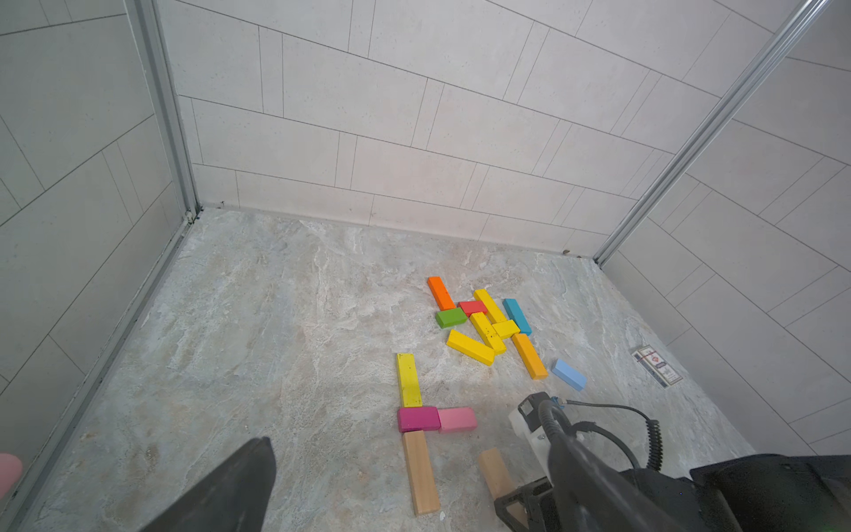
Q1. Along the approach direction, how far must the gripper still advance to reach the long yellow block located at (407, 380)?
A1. about 28.3 centimetres

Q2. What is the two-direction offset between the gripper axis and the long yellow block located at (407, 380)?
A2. left: 0.9 centimetres, down: 25.3 centimetres

